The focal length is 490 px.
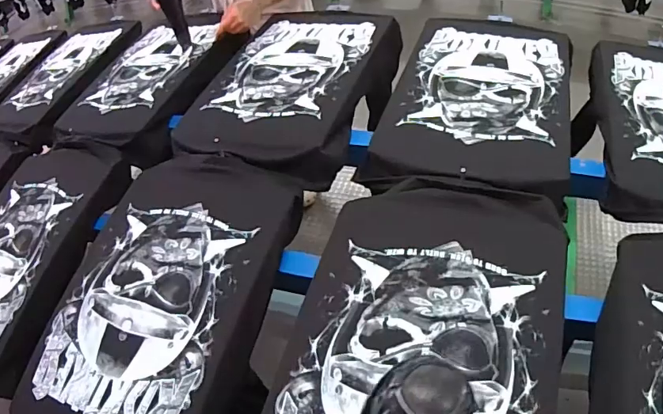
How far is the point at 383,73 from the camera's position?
4.438 feet

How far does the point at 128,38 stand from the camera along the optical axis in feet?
5.435

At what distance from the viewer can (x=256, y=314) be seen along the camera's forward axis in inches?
32.78

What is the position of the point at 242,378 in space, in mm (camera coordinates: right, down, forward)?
(-161, 288, 791)

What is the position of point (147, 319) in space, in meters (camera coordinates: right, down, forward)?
(-0.334, 0.193, 0.810)

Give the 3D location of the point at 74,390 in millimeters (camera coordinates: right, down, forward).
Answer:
(-470, 310, 730)

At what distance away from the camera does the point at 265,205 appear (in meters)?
0.947

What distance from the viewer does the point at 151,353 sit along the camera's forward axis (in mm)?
762

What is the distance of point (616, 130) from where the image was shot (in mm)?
932

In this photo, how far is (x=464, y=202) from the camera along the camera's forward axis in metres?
0.850

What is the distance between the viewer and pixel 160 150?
1153 mm

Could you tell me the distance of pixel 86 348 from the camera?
78.6 centimetres
